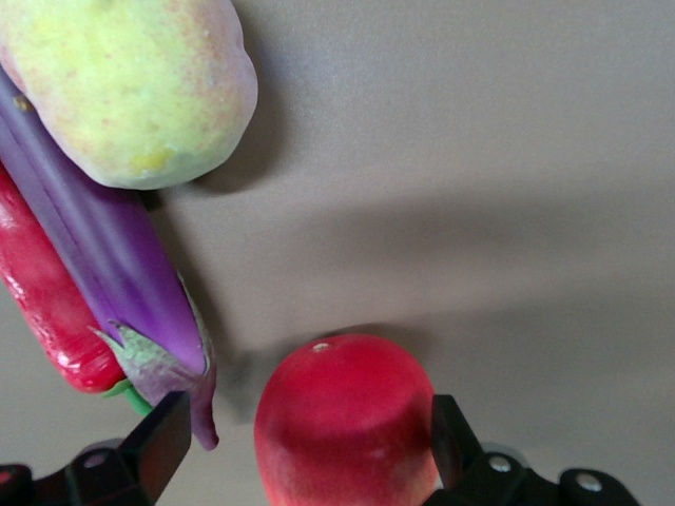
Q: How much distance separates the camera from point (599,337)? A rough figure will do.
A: The depth is 19 cm.
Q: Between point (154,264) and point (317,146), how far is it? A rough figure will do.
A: It comes to 8 cm.
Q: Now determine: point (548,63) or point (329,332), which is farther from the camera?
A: Point (329,332) is the farther one.
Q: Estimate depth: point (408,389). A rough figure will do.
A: Point (408,389) sits about 15 cm away.
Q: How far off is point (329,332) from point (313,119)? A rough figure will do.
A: Close to 10 cm.
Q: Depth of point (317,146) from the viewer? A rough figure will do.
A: Depth: 18 cm.
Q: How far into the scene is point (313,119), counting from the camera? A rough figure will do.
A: Somewhere near 17 cm.
